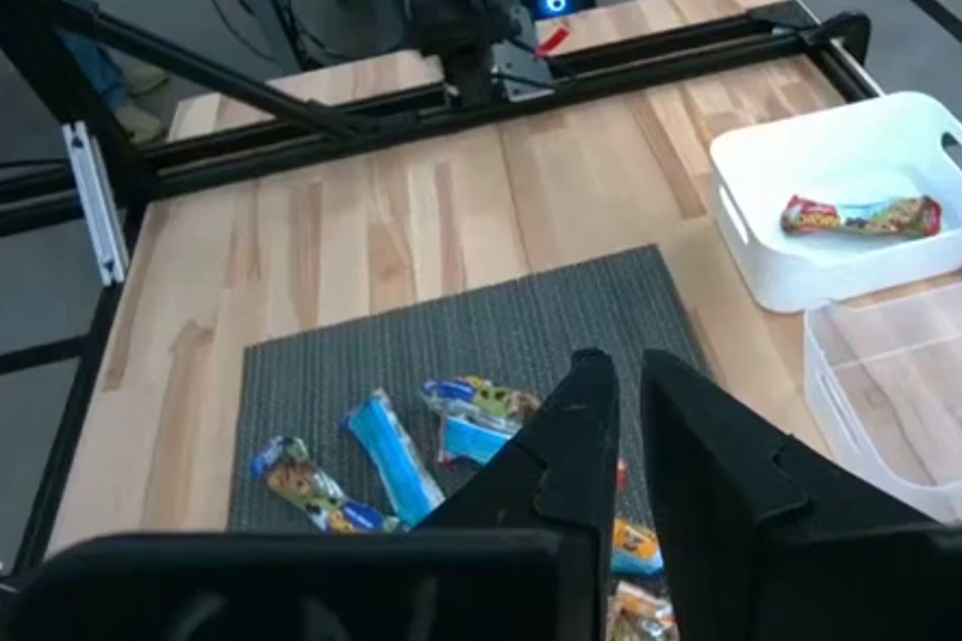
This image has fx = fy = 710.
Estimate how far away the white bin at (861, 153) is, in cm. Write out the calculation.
Real span ≈ 15.4 cm
Edge pixels: (844, 108), (885, 288)
Span in pixels = √((885 − 844)² + (288 − 108)²) = 185 px
Distance = focal length × real span ÷ span in pixels = 710 × 15.4 ÷ 185 = 59.1 cm
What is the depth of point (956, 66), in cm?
212.4
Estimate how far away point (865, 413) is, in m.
0.484
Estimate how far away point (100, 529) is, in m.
0.490
